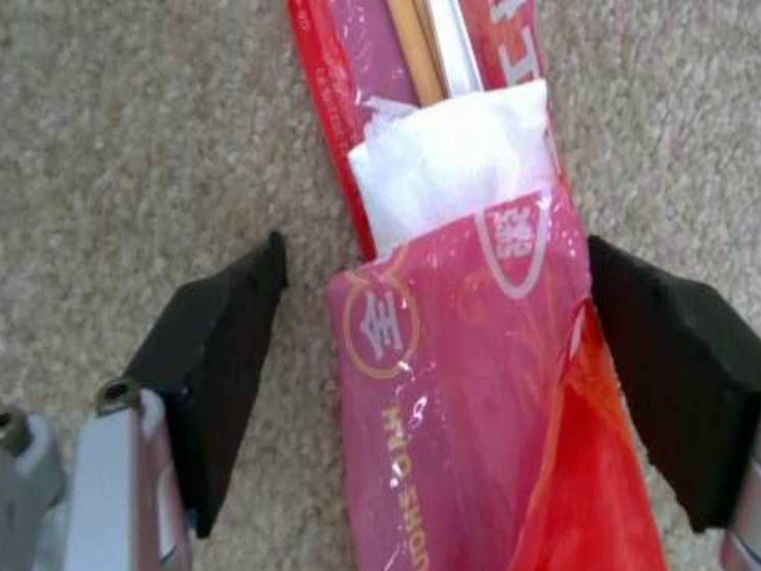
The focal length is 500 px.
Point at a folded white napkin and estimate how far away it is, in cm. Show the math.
Pixel: (450, 163)
Edges: (361, 192), (546, 133)
Span in the image = √((546 − 361)² + (192 − 133)²) = 194 px
True span ≈ 4.4 cm
Distance from the camera = focal length × true span / span in the image = 500 × 4.4 / 194 = 11.3 cm
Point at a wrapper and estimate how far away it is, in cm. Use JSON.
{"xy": [475, 314], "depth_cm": 10.7}
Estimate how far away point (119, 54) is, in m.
0.117
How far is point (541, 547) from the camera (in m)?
0.111
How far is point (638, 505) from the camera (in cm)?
11.5
